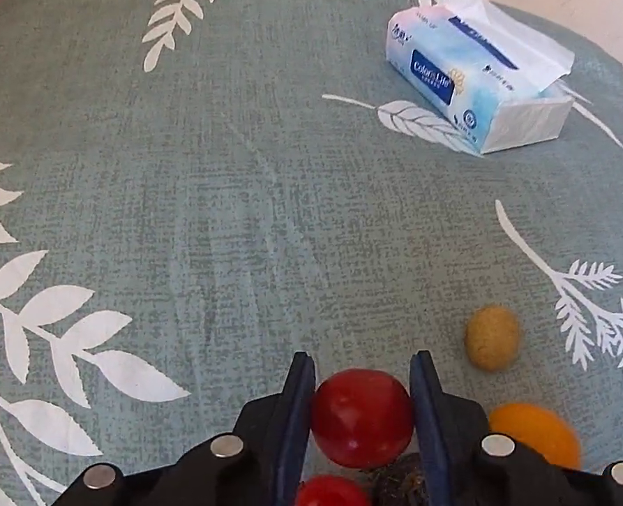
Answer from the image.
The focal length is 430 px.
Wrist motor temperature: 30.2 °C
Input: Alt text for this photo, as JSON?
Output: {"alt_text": "A black two-fingered gripper around a round red fruit on a leaf-print cloth, with a tissue pack in the background"}
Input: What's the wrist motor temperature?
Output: 30.2 °C
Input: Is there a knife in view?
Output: No, there is no knife in view.
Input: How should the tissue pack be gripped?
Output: Gently, without crushing it
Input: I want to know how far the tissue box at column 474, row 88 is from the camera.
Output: 239 mm
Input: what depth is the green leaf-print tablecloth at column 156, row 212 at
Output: 202 mm
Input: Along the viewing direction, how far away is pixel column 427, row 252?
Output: 209 mm
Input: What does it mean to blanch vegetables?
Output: Boil briefly, then chill in ice water
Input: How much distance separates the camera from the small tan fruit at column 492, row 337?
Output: 163 mm
